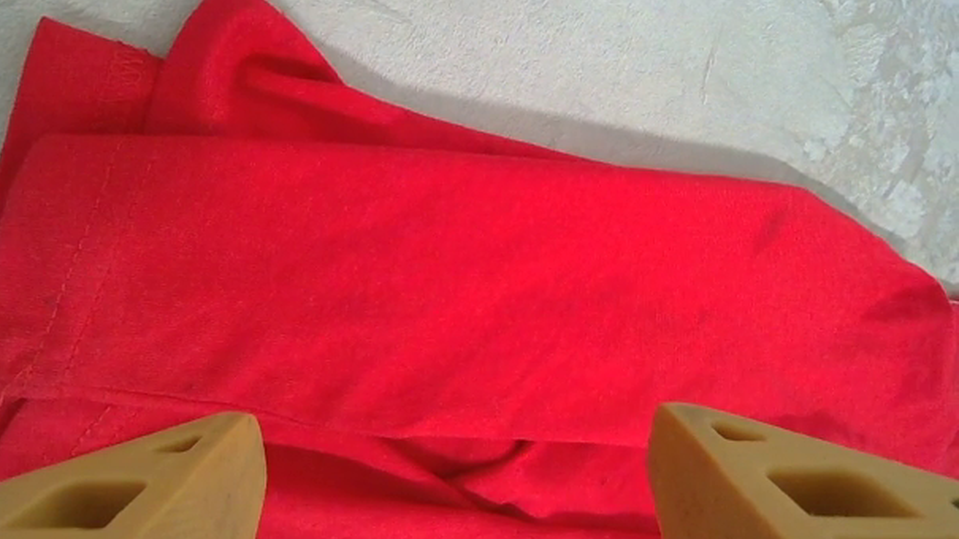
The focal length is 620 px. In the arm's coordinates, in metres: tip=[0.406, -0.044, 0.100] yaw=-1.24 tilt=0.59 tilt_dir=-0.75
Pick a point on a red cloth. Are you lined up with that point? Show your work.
Red cloth: pixel (454, 316)
Where the gripper would land: (309, 304)
Error right in the picture ≈ 0.041 m
Error up in the picture ≈ -0.011 m
Picture right, in the arm's axes = (cos(yaw), sin(yaw)) = (cos(-1.24), sin(-1.24)) = (0.325, -0.946)
Picture up, in the arm's axes = (-sin(yaw), cos(yaw)) = (0.946, 0.325)
Move = error right · picture right + error up · picture up = 0.041 · (0.325, -0.946) + (-0.011) · (0.946, 0.325) = (0.003, -0.042) m
New position = tip + move = (0.406, -0.044) + (0.003, -0.042) = (0.409, -0.086) m
Distance to move = √(0.003² + (-0.042)²) = 0.042 m
Lined up (within 0.02 m)? 0.042 ≥ 0.02, so no
